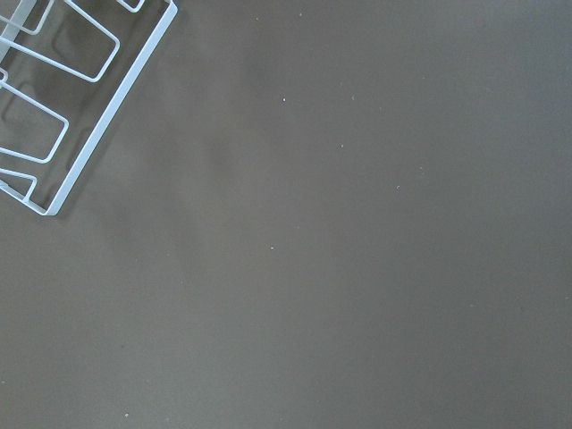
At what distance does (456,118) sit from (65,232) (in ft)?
1.194

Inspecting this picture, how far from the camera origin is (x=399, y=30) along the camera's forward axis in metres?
0.361

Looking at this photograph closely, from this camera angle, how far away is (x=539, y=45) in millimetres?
350

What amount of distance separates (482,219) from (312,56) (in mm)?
203

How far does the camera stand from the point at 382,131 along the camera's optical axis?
1.182 ft

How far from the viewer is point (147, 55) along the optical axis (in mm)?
380

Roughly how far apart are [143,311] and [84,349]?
66 millimetres

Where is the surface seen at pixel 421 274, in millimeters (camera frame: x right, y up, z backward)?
(115, -49, -355)

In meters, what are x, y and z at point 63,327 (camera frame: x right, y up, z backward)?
(-0.205, -0.102, -0.382)

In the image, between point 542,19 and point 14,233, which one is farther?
point 14,233

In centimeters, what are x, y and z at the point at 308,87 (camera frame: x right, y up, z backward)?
(2.0, 11.5, -36.7)

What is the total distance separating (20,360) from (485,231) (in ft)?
1.426

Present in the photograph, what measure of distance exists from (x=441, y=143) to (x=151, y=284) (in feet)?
0.930

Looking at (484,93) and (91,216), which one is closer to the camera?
(484,93)

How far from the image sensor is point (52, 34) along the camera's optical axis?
388mm

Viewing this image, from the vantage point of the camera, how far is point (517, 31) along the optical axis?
35.2 cm

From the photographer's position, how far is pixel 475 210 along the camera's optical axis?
0.352 metres

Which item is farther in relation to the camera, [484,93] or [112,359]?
[112,359]

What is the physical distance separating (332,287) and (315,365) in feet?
0.229

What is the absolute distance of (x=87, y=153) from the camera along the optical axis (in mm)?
378

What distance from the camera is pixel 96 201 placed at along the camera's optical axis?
38.2cm
